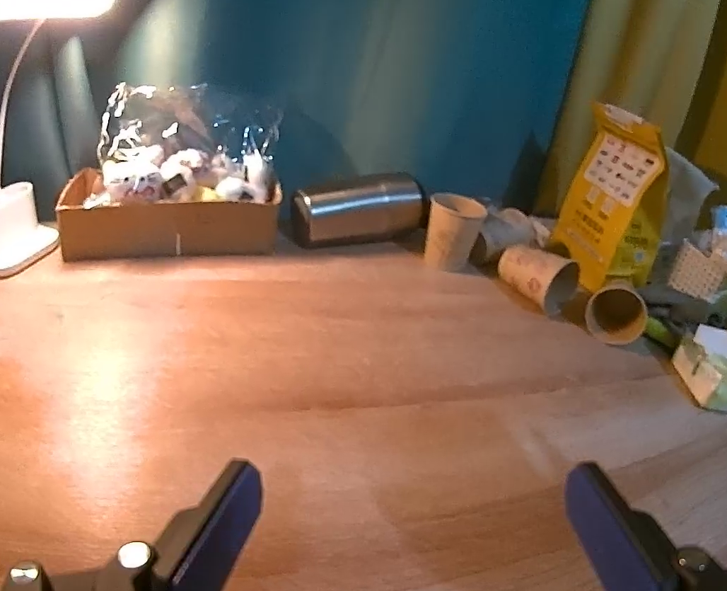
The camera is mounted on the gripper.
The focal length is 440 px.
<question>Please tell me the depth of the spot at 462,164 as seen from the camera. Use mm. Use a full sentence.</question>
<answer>In this image, the depth of the spot at 462,164 is roughly 618 mm.</answer>
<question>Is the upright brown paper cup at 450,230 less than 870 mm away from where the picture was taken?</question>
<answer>Yes.</answer>
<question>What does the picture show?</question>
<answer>It shows a gripper over a mostly clear wooden table, with a box, paper cups, a metal cylinder and a yellow bag toward the back and right.</answer>
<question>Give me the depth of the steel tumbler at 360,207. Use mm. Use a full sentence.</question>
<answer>Looking through the camera, the steel tumbler at 360,207 is about 516 mm away.</answer>
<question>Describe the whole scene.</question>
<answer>A wooden table stands in front of teal and yellowish-green curtains, lit by a lamp at the left. Along the back are a cardboard box with small items and clear plastic, a metal cylinder on its side, several paper cups and a yellow bag. Two dark gripper fingers reach in at the bottom, and the middle of the table is clear.</answer>
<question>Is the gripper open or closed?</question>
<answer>It is open.</answer>
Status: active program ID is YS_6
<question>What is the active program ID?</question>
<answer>The active program ID is YS_6.</answer>
